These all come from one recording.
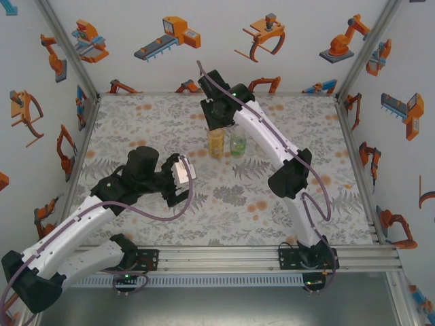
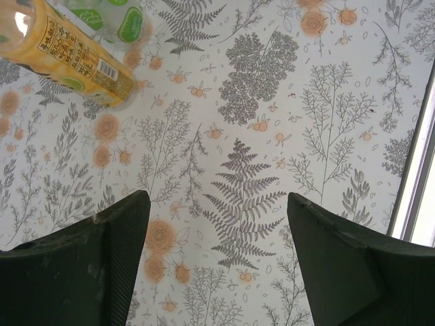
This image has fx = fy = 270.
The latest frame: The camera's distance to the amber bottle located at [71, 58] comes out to 26 cm.
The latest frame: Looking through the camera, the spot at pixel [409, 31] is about 30 cm away.
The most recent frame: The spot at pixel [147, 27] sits 38 cm from the camera.
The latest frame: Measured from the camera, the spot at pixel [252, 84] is 34 cm away.
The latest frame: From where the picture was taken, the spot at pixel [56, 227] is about 39 cm away.
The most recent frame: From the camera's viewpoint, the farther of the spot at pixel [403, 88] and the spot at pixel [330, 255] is the spot at pixel [403, 88].
